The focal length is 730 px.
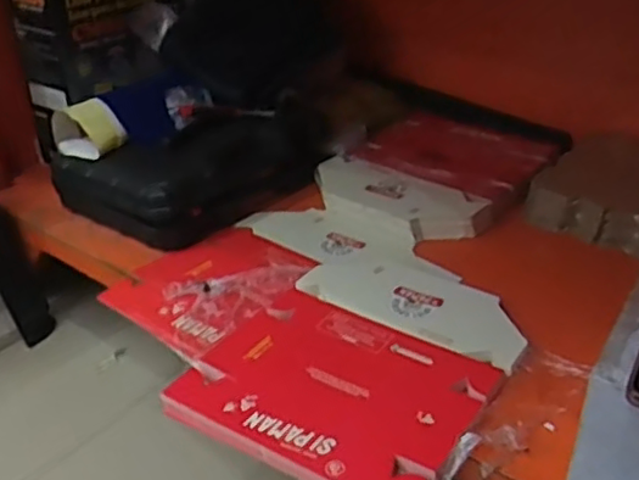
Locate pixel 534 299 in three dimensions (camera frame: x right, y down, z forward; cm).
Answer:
(27.9, 7.7, 93.9)

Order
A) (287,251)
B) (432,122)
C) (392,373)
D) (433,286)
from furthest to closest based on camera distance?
(432,122) → (287,251) → (433,286) → (392,373)

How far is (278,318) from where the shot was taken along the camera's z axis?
87.0cm

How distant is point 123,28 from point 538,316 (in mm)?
803

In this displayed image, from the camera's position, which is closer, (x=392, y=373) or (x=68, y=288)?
(x=392, y=373)

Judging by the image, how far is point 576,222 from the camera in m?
1.010

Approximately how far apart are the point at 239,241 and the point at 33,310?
1.179 ft

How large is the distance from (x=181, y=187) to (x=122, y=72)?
0.307 m

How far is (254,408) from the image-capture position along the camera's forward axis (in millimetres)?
734

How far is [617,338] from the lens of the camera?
1.939 feet

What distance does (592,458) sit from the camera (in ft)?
1.920

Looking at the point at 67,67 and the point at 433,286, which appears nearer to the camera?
the point at 433,286

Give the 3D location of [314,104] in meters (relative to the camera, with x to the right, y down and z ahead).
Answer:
(-0.008, -0.221, 1.199)

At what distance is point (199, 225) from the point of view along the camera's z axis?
106.0cm

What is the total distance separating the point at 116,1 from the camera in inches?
47.18

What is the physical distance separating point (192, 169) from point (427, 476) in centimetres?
57.9

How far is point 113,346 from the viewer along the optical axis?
46.21 inches

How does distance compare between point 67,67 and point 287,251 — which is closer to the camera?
point 287,251

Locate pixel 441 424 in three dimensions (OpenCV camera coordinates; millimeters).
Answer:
(117, 177, 699)

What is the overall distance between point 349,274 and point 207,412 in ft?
0.899

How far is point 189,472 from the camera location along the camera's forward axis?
88.3 centimetres

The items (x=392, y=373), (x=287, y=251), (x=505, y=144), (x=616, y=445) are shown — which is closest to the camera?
(x=616, y=445)

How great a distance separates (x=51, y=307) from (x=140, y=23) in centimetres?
49.5
